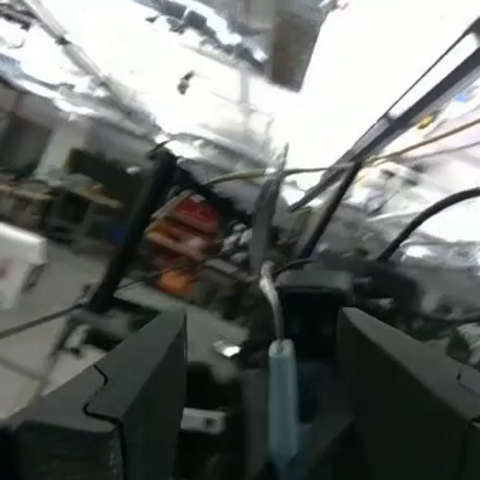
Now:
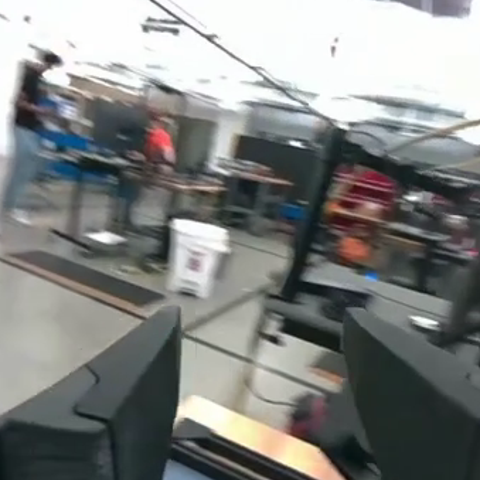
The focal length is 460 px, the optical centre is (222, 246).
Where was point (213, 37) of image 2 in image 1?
[66, 42]
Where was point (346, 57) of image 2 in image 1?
[193, 99]
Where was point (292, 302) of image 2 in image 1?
[101, 315]
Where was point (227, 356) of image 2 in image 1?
[18, 374]
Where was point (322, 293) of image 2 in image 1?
[133, 311]
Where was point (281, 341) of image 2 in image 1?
[82, 354]
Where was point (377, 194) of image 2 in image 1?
[203, 231]
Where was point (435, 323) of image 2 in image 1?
[236, 348]
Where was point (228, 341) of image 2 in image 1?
[25, 359]
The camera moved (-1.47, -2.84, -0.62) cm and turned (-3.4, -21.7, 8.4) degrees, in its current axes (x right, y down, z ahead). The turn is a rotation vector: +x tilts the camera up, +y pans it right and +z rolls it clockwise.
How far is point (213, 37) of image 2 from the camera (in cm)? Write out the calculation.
Same point in image 1: (66, 42)
Lens distortion: small
With the camera's turn undone = (66, 42) rotated by (3.4, 21.7, -8.4) degrees = (215, 34)
Disparity in y = 34 - 37 = -3 px, too small to triangulate
Estimated depth: about 513.9 cm
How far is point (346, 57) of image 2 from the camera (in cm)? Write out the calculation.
Same point in image 1: (193, 99)
Lens distortion: small
With the camera's turn undone = (193, 99) rotated by (3.4, 21.7, -8.4) degrees = (348, 54)
Disparity in y = 54 - 57 = -3 px, too small to triangulate
Estimated depth: about 488.4 cm
